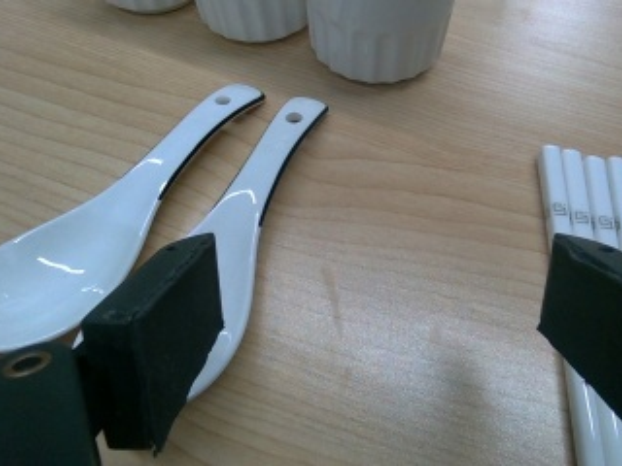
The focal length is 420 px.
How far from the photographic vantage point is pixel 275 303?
14.0 cm

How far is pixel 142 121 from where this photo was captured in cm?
18.5

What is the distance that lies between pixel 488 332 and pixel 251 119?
126mm

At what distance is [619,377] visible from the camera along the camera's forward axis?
0.070m

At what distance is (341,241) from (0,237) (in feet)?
0.404

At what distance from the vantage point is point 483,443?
11.5 centimetres

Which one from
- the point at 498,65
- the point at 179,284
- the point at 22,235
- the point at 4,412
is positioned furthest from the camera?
the point at 498,65

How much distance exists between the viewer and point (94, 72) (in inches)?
7.99

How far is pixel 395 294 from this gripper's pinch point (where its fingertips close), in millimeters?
32

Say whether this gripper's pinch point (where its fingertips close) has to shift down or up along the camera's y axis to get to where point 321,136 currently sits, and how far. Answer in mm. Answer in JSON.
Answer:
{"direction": "up", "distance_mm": 48}

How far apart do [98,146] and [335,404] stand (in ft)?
0.459

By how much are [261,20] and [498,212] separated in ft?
0.436

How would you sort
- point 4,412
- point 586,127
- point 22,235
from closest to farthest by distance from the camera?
point 4,412
point 22,235
point 586,127

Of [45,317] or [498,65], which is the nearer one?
[45,317]

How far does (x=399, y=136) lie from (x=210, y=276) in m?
0.111

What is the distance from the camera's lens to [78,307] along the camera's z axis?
127mm

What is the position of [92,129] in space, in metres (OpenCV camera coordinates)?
(-0.092, -0.044, 0.185)

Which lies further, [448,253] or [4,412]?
[448,253]

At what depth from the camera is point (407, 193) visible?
0.519ft

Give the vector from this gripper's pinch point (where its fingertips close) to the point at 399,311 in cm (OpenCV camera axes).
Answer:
(1.1, 1.7, 2.4)

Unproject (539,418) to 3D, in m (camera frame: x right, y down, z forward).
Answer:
(0.066, 0.054, 0.117)

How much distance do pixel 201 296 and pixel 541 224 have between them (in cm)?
12.3

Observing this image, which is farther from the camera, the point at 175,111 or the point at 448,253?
the point at 175,111

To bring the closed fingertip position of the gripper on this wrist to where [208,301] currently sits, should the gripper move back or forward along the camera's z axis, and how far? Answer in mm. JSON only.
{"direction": "back", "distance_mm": 20}

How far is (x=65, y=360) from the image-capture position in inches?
2.52

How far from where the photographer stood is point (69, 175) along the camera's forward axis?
0.173 m

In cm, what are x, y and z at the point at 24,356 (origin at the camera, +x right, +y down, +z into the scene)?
(-4.2, 1.8, 6.5)
